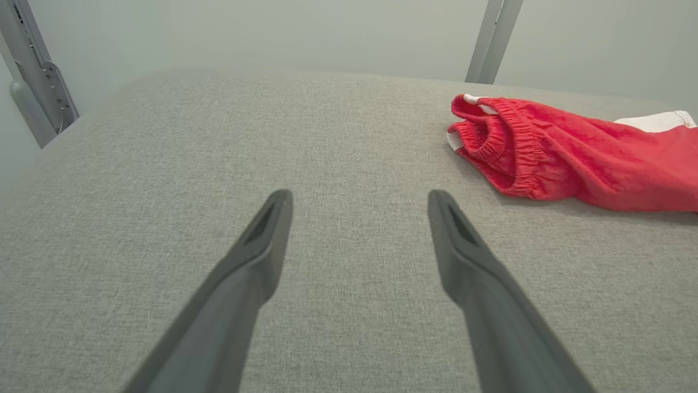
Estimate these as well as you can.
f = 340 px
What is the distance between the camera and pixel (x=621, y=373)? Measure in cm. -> 20.0 centimeters
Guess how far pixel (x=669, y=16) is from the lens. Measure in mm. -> 701 millimeters
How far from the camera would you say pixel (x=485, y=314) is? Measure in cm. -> 6.9 centimeters
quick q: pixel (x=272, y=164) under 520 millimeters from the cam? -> yes
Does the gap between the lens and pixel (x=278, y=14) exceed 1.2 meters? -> no
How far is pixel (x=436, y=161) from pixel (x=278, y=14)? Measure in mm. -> 566 millimeters
